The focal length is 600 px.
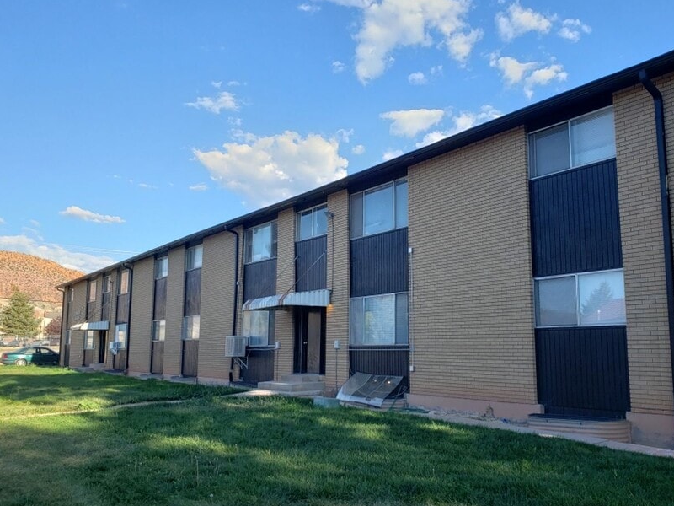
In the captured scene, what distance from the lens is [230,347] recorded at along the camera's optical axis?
66.0 ft

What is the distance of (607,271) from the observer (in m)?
10.0

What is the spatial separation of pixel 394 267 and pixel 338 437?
247 inches

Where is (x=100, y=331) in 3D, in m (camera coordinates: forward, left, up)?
(36.35, 14.06, -4.71)

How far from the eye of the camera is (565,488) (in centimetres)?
592

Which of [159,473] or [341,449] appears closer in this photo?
[159,473]

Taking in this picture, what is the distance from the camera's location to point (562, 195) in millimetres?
10896

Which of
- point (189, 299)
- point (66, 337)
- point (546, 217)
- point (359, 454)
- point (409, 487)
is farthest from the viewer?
point (66, 337)

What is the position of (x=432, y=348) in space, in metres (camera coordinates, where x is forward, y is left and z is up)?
(13.15, -2.12, -2.11)

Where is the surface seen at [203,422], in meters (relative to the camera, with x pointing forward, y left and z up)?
(10.63, 2.34, -2.99)

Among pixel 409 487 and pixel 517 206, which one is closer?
pixel 409 487

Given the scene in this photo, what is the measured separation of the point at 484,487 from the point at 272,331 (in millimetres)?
13607

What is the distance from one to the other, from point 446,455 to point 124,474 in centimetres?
389

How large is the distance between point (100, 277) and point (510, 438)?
32.2 m

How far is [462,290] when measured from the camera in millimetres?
12575

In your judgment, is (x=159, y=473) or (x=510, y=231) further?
(x=510, y=231)

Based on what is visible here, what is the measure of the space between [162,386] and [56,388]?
3.32 metres

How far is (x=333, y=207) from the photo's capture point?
670 inches

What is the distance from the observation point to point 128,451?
8089 mm

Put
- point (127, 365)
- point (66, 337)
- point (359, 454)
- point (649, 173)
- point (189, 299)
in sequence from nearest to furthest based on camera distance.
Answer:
point (359, 454), point (649, 173), point (189, 299), point (127, 365), point (66, 337)

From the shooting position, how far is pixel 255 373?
19.7 m

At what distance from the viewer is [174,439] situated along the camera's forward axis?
8884 mm

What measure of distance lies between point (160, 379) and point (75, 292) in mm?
20666
